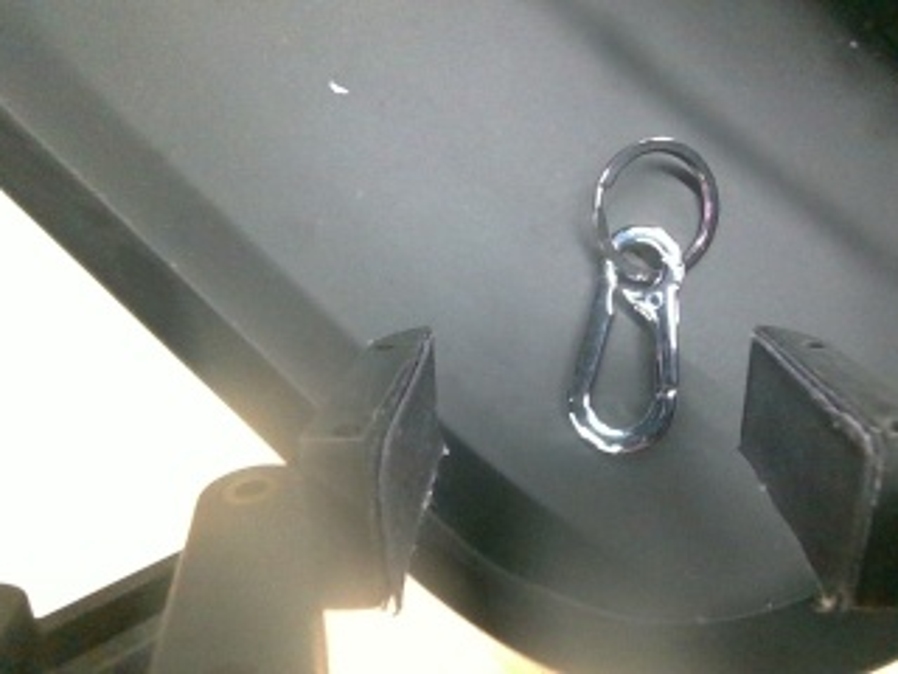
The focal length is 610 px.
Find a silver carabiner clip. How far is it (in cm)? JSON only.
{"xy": [652, 299], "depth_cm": 13.9}
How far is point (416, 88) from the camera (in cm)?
14.0
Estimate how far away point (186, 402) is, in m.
0.139
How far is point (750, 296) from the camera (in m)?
0.140
